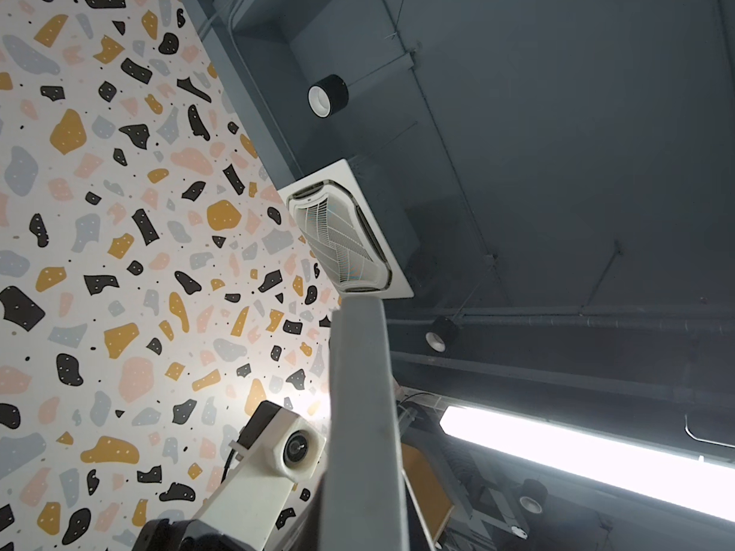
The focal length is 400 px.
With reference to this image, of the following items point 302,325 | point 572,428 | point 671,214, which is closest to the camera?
point 572,428

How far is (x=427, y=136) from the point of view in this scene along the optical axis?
111.40 inches

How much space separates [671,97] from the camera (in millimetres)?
1876

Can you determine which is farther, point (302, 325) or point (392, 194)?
point (392, 194)

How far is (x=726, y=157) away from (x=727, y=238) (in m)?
0.390

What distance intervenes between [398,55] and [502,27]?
0.718 meters

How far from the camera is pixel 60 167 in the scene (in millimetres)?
568

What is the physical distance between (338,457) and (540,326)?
8.536 ft

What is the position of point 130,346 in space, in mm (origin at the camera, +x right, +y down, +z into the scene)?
(-370, 102, 621)

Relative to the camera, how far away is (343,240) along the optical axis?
2778 millimetres

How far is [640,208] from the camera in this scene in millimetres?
2205

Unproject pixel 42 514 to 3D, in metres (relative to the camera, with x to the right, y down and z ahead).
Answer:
(-0.436, 0.298, 0.535)

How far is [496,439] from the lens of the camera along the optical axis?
2.348ft

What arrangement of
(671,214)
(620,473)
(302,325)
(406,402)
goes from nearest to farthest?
(620,473), (302,325), (406,402), (671,214)

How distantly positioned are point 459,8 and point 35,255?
2420 mm

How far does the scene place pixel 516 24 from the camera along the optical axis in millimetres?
2123

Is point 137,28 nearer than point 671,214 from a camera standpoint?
Yes

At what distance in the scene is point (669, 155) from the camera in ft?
6.547

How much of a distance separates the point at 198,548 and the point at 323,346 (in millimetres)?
672

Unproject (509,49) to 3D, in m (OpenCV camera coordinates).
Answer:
(0.779, -1.165, 2.213)

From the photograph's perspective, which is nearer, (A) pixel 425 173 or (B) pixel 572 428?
(B) pixel 572 428

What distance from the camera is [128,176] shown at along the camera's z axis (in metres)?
0.630

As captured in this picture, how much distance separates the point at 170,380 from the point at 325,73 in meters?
2.924
